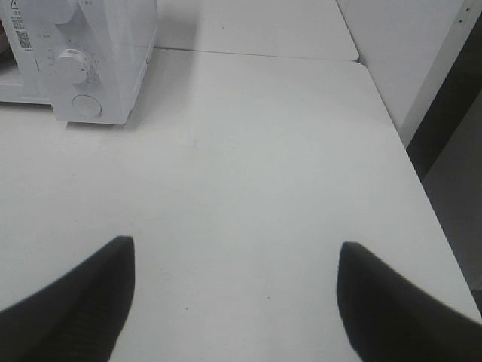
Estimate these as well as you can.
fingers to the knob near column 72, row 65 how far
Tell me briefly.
401 millimetres.
